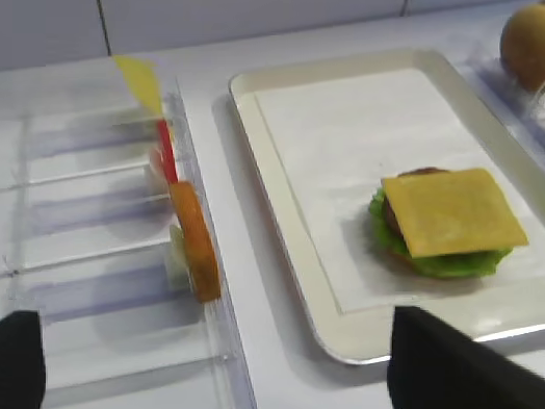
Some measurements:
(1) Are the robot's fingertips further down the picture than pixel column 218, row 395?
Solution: no
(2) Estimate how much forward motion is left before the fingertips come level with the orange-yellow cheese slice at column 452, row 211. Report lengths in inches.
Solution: 11.2 inches
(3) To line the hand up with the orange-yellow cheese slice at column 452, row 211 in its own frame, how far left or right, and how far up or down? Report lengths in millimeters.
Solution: 195 millimeters to the right; 70 millimeters down
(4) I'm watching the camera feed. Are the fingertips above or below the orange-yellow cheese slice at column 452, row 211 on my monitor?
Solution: below
